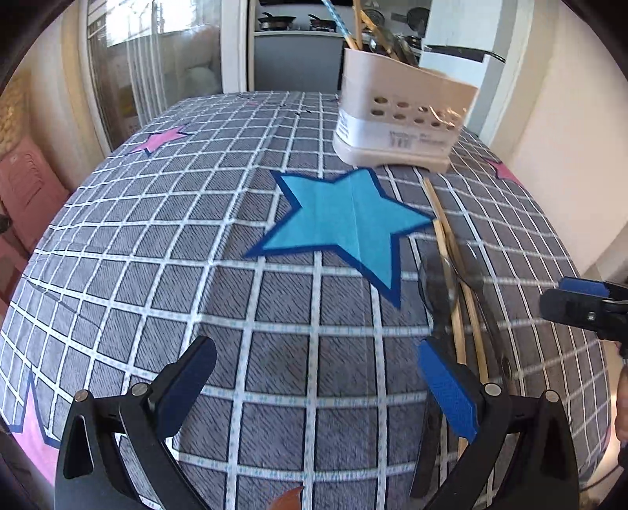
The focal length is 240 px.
<question>Report the depth value at the white perforated utensil holder @ (404, 114).</question>
<answer>about 20.3 cm</answer>
<question>What is the distance between the surface at (400, 263) and the grey checked tablecloth @ (196, 235), measured point to point?</question>
<answer>about 16.1 cm</answer>
<question>Please determine how far apart the metal spoon @ (439, 290) and the blue star @ (345, 219) are.</question>
<answer>about 9.4 cm</answer>
<question>Tell me: the metal spoon @ (439, 290) or the blue star @ (345, 219), which is nearer the camera?</question>
<answer>the metal spoon</answer>
<question>Compute the depth of the grey checked tablecloth @ (196, 235) in camera coordinates.</question>
<answer>about 17.6 cm</answer>
<question>Answer this for the image: the surface at (392, 389) closer to the camera than the surface at (340, 465)? (Y/N)</question>
<answer>N</answer>
<question>Give me the range from the camera to the surface at (119, 271).</question>
<answer>about 14.9 cm</answer>
<question>What's the camera's distance to the surface at (400, 263)?</question>
<answer>about 17.3 cm</answer>
